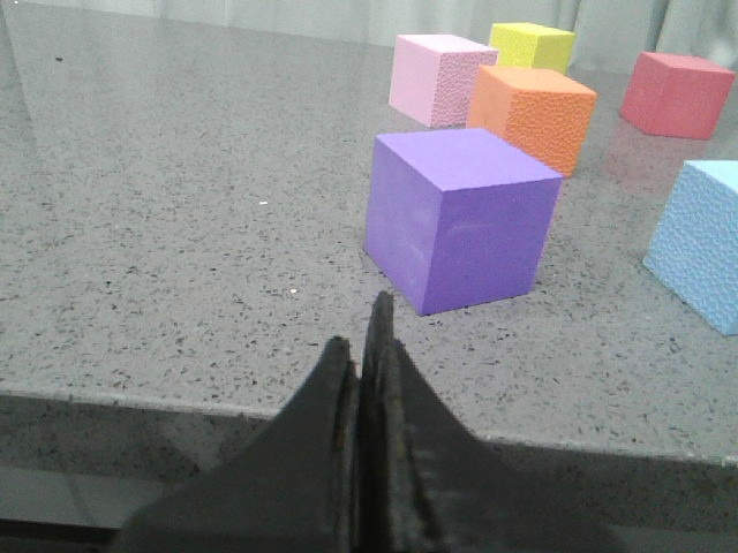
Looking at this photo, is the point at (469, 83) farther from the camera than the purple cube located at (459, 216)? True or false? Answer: true
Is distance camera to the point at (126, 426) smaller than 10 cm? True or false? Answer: false
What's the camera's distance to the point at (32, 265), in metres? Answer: 0.241 m
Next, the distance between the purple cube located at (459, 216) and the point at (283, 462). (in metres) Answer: 0.161 m
